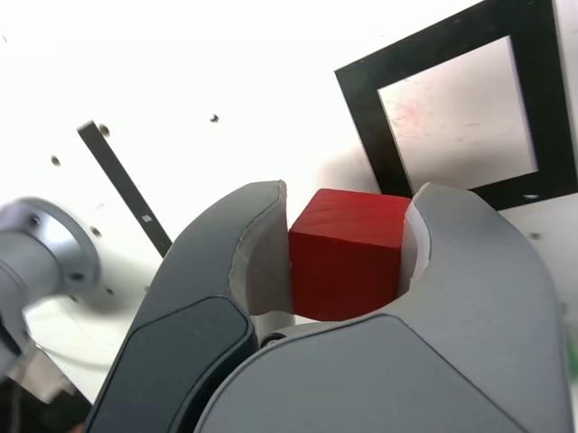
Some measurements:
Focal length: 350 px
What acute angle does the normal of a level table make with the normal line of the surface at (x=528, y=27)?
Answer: about 0°
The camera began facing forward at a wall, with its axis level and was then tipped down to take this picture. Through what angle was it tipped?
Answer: about 57°
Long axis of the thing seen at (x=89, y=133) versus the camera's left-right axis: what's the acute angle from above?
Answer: about 63°
